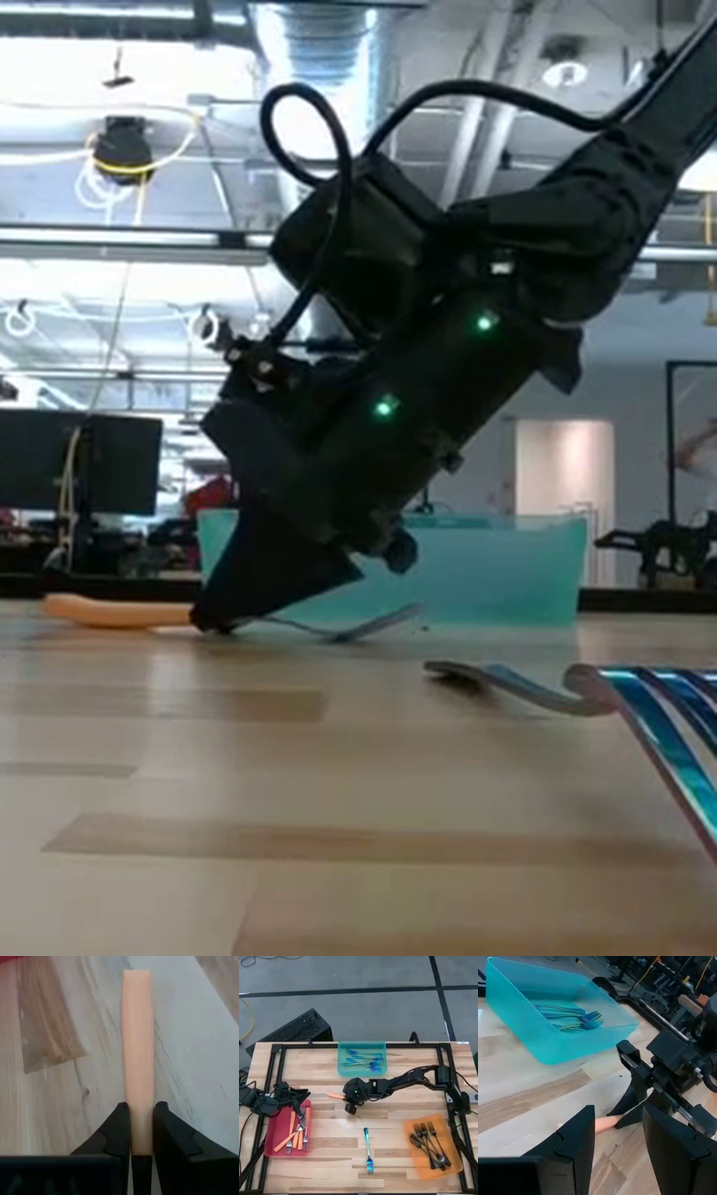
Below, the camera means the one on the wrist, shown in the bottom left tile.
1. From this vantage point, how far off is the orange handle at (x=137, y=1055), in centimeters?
around 11 cm
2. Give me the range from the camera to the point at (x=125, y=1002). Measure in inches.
around 5 in
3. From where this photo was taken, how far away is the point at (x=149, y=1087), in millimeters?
around 101 mm
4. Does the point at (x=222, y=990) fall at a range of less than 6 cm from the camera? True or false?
false
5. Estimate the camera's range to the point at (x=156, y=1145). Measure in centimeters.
around 9 cm
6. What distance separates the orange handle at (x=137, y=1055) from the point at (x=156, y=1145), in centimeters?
around 4 cm
